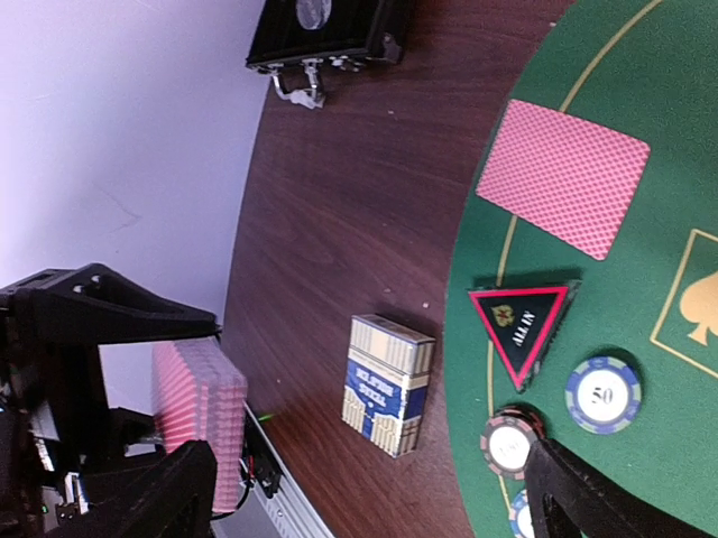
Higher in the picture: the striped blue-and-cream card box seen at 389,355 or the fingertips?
The striped blue-and-cream card box seen at 389,355 is higher in the picture.
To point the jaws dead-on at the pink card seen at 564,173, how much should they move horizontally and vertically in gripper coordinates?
In the gripper's own frame, pointing the fingers straight at the pink card seen at 564,173 calls for a shift of 102 mm to the right and 61 mm up.
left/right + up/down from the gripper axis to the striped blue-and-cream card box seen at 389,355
You'd move 15 mm to the right and 71 mm down.
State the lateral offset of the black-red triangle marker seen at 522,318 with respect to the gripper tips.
Probably 80 mm to the right.
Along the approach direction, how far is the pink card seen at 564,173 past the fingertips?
About 119 mm, forward only.
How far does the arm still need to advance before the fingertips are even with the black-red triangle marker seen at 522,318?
Roughly 98 mm.
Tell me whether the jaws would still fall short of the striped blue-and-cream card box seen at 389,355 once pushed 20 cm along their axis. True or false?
False.
